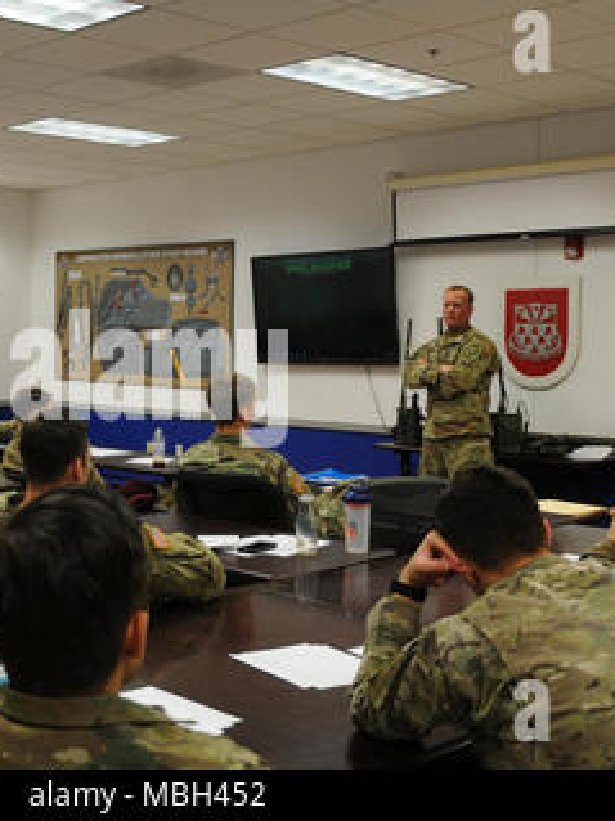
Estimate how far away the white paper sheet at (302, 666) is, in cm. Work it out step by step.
Edge pixels: (230, 656), (359, 662)
True size ~ 27.4 cm
Size in pixels = sqrt((359 - 230)**2 + (662 - 656)**2) = 129 px
Focal length ~ 1070 px
Depth = focal length * true size / size in pixels = 1070 * 27.4 / 129 = 227.3 cm
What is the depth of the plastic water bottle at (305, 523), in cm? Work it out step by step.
Edge pixels: (301, 494), (309, 553)
True size ~ 19.3 cm
Size in pixels = sqrt((309 - 301)**2 + (553 - 494)**2) = 60 px
Depth = focal length * true size / size in pixels = 1070 * 19.3 / 60 = 344.2 cm
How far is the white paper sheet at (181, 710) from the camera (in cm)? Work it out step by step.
Edge pixels: (129, 691), (231, 729)
True size ~ 20.3 cm
Size in pixels = sqrt((231 - 129)**2 + (729 - 691)**2) = 109 px
Depth = focal length * true size / size in pixels = 1070 * 20.3 / 109 = 199.3 cm
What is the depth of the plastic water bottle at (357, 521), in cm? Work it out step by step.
Edge pixels: (357, 479), (357, 554)
True size ~ 24.2 cm
Size in pixels = 554 - 479 = 75 px
Depth = focal length * true size / size in pixels = 1070 * 24.2 / 75 = 345.3 cm
